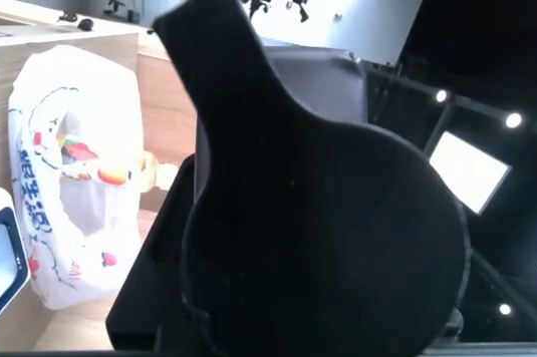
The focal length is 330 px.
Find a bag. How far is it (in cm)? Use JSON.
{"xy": [50, 143], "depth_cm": 34.4}
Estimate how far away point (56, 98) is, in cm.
34.2
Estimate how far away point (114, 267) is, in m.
0.46
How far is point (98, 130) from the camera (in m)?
0.48
